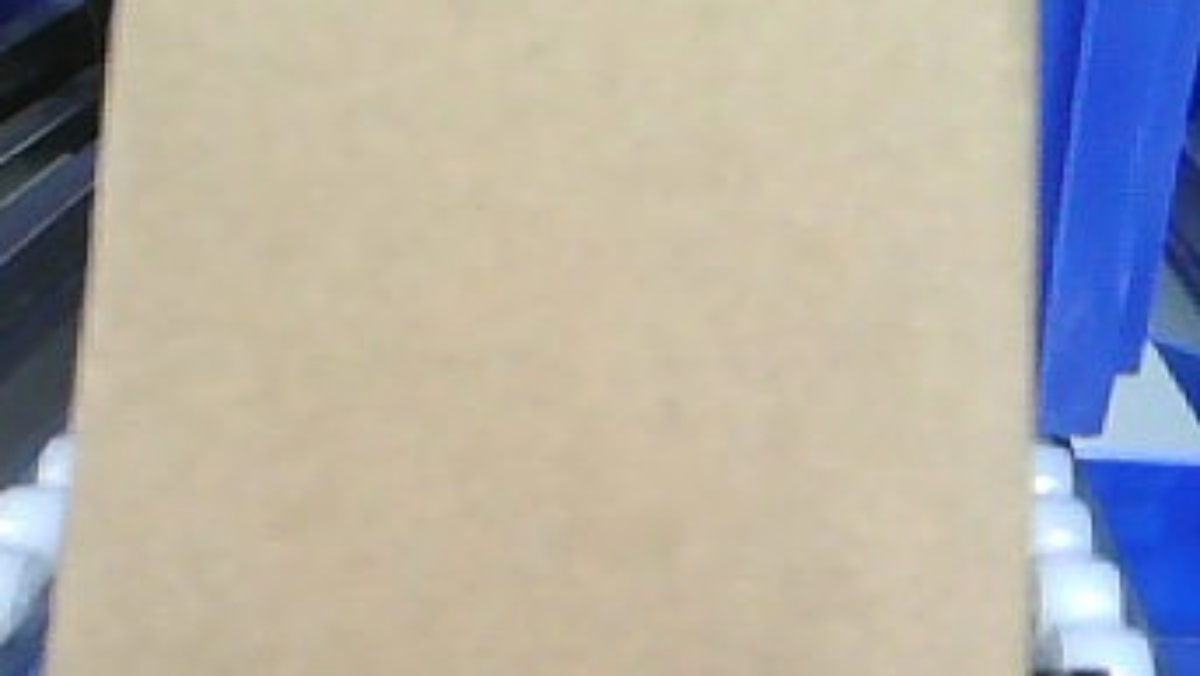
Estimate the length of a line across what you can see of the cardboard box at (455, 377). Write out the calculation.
Real size ~ 4.7 cm
Edge pixels: (83, 375), (1031, 381)
Apparent size = sqrt((1031 - 83)**2 + (381 - 375)**2) = 948 px
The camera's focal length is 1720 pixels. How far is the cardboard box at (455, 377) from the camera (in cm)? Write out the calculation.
Distance from the camera = focal length * real size / apparent size = 1720 * 4.7 / 948 = 8.5 cm
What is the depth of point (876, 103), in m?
0.09
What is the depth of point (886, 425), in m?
0.08
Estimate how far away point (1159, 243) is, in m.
0.53
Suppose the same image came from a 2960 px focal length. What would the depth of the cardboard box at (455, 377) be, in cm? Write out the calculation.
Distance from the camera = focal length * real size / apparent size = 2960 * 4.7 / 948 = 14.7 cm
